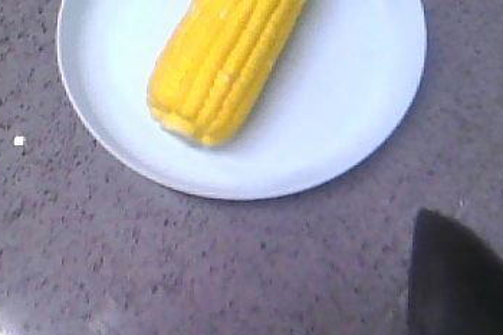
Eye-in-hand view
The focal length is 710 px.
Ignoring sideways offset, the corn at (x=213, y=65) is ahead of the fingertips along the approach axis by 205 millimetres.
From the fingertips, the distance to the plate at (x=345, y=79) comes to 260 millimetres.
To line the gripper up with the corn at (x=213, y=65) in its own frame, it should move 9 millimetres to the right and 27 millimetres down.
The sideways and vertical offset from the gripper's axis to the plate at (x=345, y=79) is 78 millimetres to the right and 47 millimetres down.
